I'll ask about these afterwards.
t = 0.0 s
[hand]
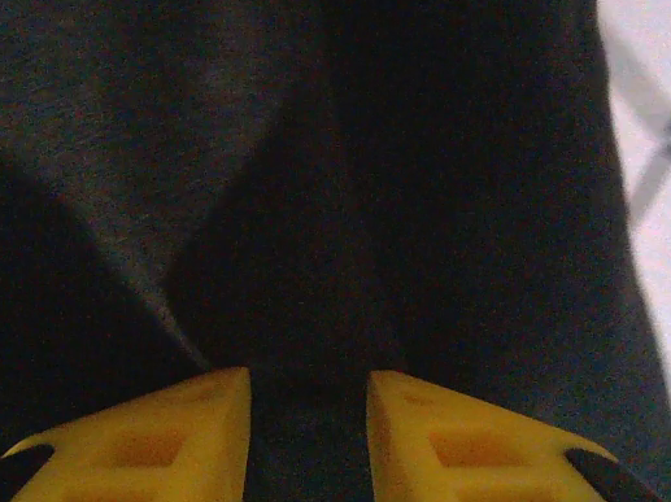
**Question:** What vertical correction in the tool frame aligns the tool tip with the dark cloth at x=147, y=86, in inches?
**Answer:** 2.0 inches up

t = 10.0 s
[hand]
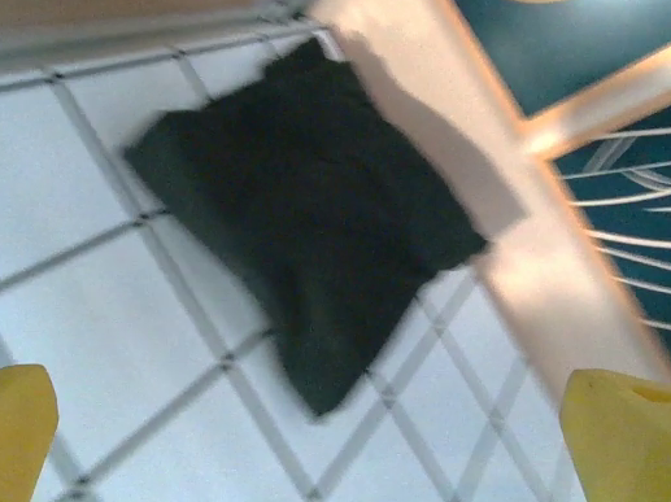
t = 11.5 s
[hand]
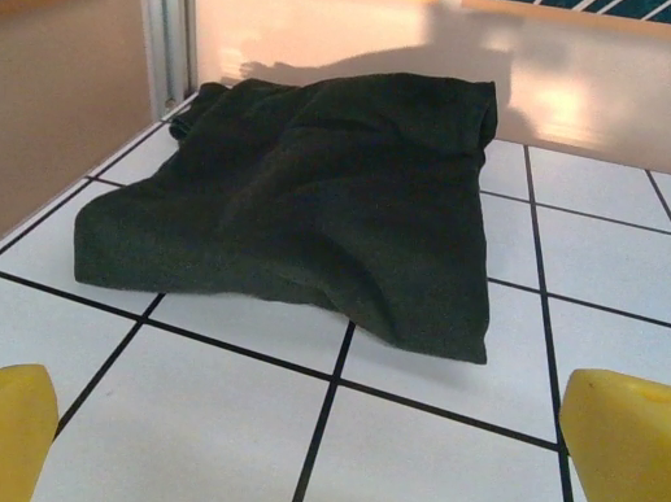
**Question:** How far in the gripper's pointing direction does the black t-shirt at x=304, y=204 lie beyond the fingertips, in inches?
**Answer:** 6.6 inches

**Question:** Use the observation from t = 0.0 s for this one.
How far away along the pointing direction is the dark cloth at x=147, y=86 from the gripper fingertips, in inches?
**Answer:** 1.0 inches

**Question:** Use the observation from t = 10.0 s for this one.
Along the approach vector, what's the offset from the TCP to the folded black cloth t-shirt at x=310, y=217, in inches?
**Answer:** 8.8 inches

